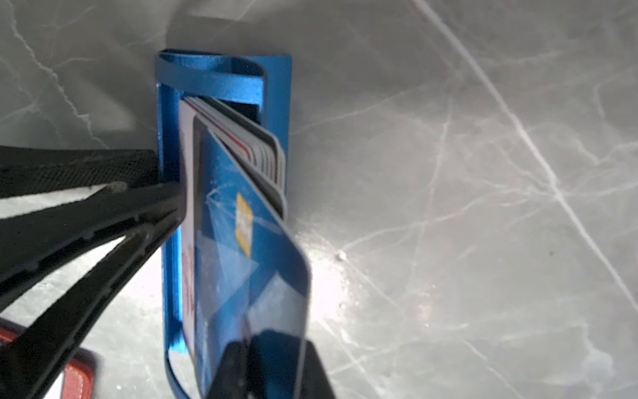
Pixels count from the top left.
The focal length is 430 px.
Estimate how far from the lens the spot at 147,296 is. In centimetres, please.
Roughly 17.9 cm.
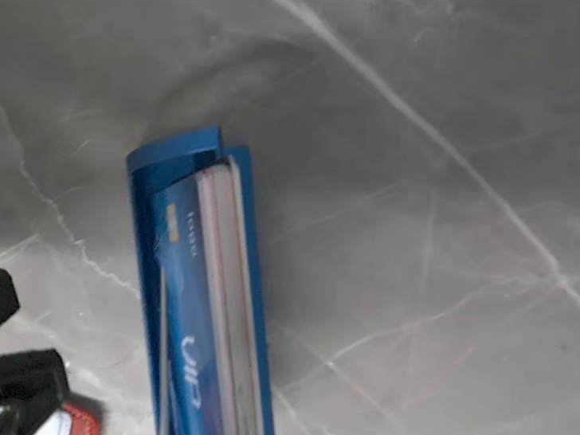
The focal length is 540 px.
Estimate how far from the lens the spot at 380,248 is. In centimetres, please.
Roughly 19.8 cm.
